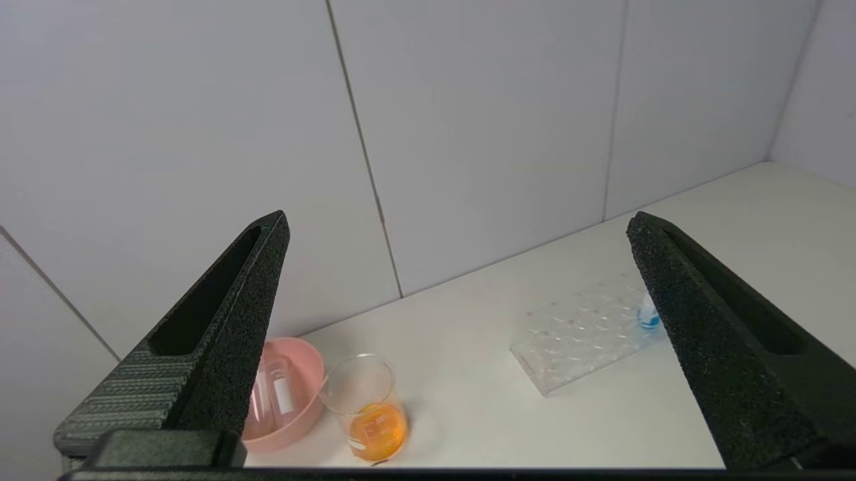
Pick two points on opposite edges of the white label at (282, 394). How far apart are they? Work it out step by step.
Actual span: about 4.4 cm
Edge pixels: (279, 379), (287, 412)
Apparent span = sqrt((287 - 279)^2 + (412 - 379)^2) = 34 px
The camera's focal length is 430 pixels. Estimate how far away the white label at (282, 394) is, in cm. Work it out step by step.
Distance from the camera = focal length * actual span / apparent span = 430 * 4.4 / 34 = 55.6 cm
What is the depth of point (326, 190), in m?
0.566
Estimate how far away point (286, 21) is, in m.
0.448
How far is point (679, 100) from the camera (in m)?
0.696
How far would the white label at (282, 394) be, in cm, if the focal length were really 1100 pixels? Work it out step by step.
Distance from the camera = focal length * actual span / apparent span = 1100 * 4.4 / 34 = 142.4 cm
